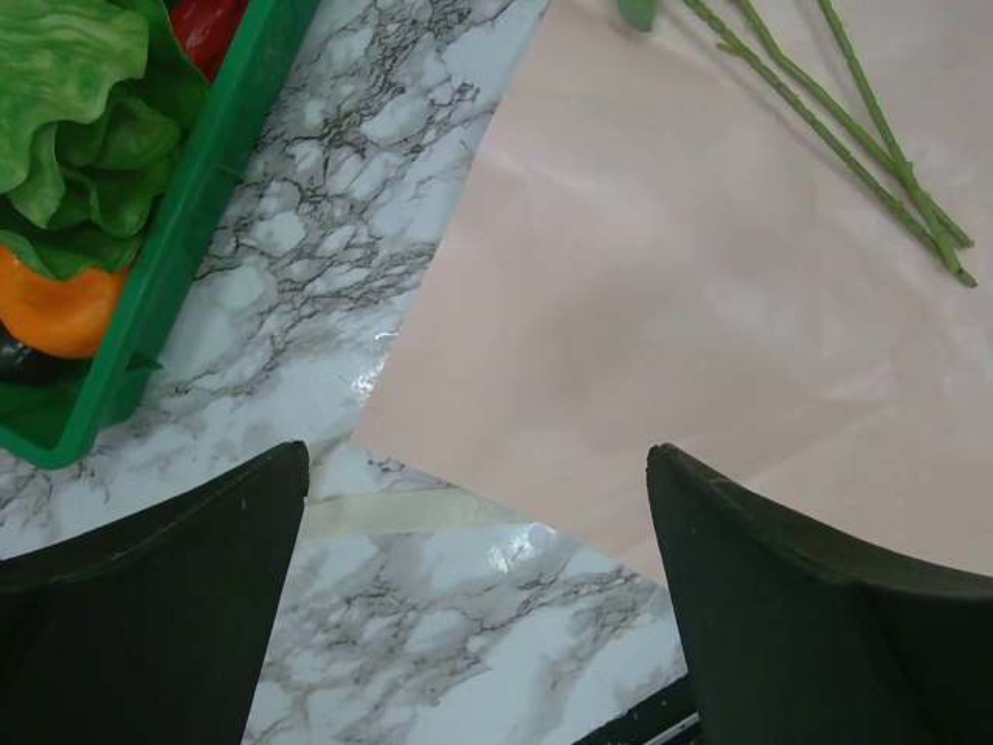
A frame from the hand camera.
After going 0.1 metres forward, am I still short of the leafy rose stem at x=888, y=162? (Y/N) Y
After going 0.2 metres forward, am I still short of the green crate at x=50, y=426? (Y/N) N
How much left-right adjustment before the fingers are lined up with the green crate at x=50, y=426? It's 24.8 centimetres to the left.
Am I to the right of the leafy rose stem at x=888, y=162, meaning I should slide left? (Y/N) N
